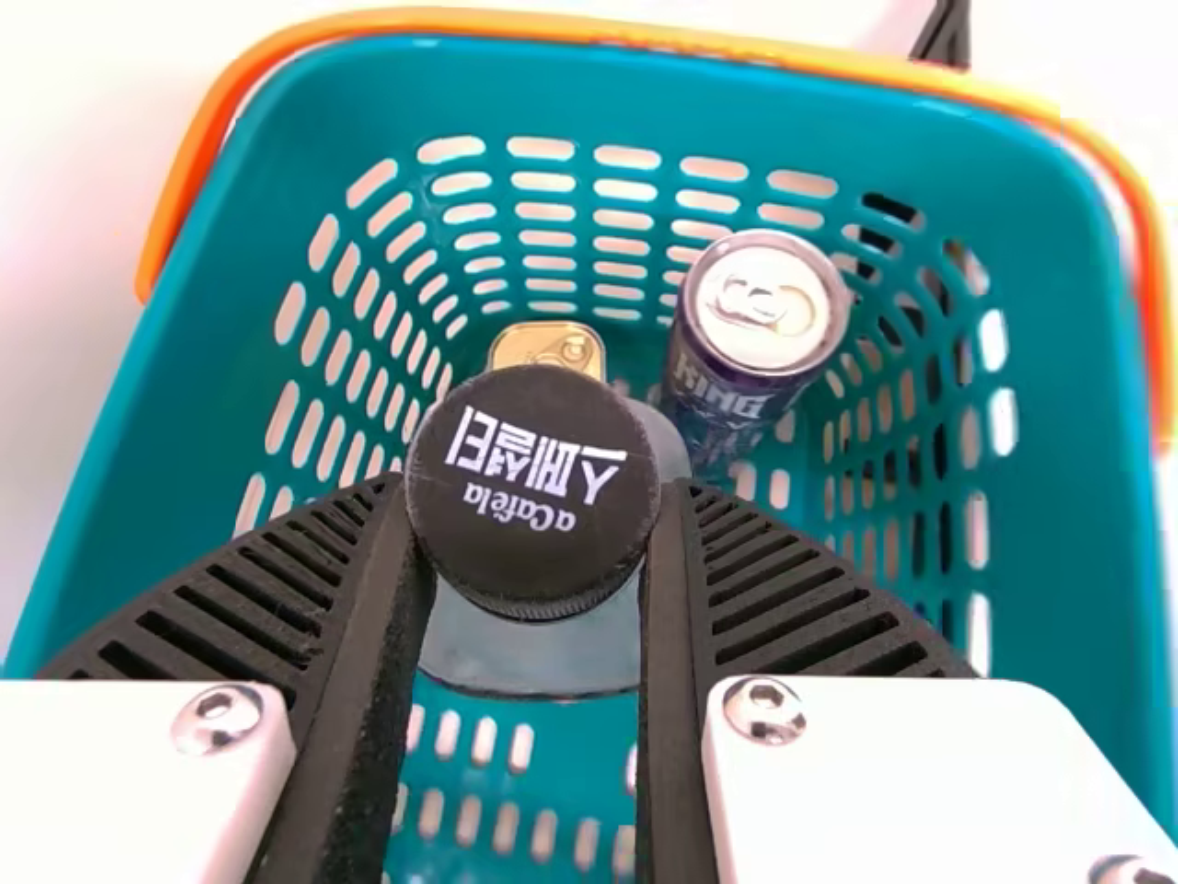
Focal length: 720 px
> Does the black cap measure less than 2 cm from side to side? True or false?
False
